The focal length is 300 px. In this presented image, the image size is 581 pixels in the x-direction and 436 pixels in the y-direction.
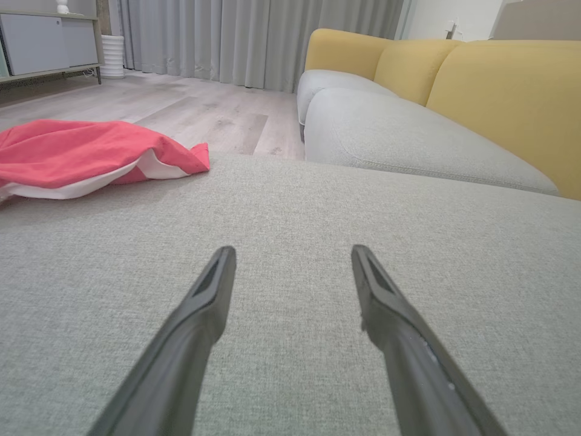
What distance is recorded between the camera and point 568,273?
0.260 meters

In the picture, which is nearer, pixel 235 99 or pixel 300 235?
pixel 300 235

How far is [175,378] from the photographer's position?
6.1 cm

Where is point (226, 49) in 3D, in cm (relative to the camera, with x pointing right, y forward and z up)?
(-70.8, 333.3, 186.8)

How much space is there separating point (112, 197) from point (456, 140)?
799 mm

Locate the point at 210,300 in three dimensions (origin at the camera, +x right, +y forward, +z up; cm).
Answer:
(-2.2, 7.9, -2.2)

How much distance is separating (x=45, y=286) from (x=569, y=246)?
1.543 ft

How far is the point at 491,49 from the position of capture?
3.770ft

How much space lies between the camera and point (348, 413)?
14.6cm

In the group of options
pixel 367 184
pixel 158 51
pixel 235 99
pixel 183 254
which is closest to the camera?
pixel 183 254

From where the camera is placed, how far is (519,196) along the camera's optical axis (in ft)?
1.420

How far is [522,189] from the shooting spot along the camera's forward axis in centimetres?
66.1

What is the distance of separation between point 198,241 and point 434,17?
290.4cm

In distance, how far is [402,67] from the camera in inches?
78.06

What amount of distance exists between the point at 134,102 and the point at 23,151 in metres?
2.183

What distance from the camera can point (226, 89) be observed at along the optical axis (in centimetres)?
308.4

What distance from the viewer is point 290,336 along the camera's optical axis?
0.578ft

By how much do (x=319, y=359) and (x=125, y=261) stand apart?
15.2cm

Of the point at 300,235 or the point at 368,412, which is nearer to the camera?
the point at 368,412

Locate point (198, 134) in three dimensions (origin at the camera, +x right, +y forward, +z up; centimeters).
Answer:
(-52.8, 171.4, 47.9)

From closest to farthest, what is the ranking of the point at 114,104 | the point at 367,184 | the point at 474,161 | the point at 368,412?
the point at 368,412
the point at 367,184
the point at 474,161
the point at 114,104

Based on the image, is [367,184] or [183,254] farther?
[367,184]

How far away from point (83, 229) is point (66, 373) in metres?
0.128
